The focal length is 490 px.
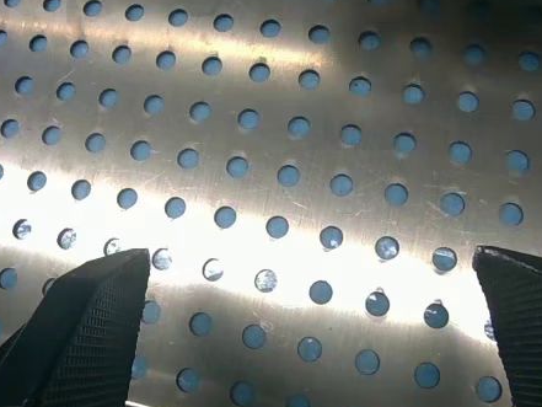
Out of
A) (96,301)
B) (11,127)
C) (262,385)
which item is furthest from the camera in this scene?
(11,127)

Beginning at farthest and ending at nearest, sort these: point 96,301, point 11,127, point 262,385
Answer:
point 11,127, point 262,385, point 96,301

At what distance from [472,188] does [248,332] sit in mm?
77

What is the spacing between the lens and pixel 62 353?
0.206 ft

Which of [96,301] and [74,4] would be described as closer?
[96,301]

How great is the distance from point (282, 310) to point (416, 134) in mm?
67

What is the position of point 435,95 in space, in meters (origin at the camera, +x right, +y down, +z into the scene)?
(0.051, -0.034, 0.152)

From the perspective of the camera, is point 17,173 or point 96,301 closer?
point 96,301

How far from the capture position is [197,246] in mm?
146

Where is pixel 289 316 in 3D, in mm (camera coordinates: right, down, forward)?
(5, 32, 139)

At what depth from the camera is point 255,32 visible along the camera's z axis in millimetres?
163

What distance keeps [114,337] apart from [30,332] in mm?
17

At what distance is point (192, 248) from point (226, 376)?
3.8 cm

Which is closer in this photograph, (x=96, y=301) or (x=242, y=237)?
(x=96, y=301)

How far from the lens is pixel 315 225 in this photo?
0.475 ft

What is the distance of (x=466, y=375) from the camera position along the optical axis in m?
0.131

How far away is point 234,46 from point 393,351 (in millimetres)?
108

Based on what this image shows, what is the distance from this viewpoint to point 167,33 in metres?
0.166

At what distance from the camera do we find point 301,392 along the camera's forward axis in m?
0.133

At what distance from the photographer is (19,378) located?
5.9 centimetres

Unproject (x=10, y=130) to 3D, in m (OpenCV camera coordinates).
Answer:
(-0.089, -0.025, 0.162)

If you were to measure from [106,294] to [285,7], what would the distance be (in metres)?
0.122

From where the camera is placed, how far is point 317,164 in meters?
0.150
